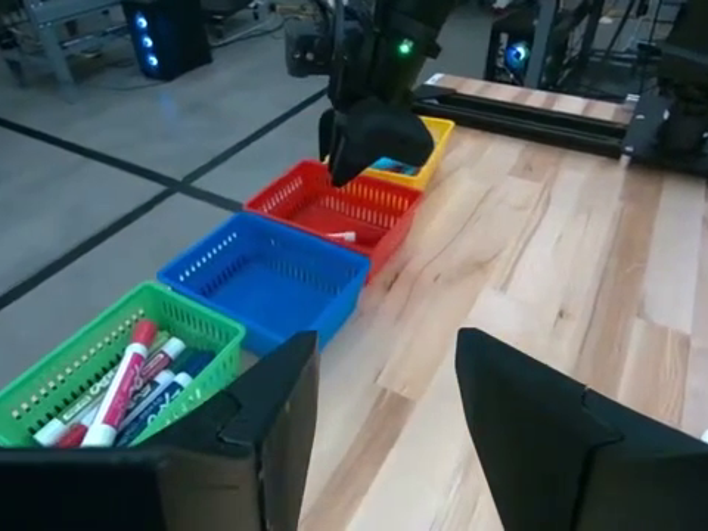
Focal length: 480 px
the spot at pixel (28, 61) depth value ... 3.31 m
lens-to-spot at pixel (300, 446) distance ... 0.08 m
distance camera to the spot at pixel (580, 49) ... 2.45 m
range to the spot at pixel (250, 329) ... 0.36 m
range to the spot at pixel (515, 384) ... 0.08 m
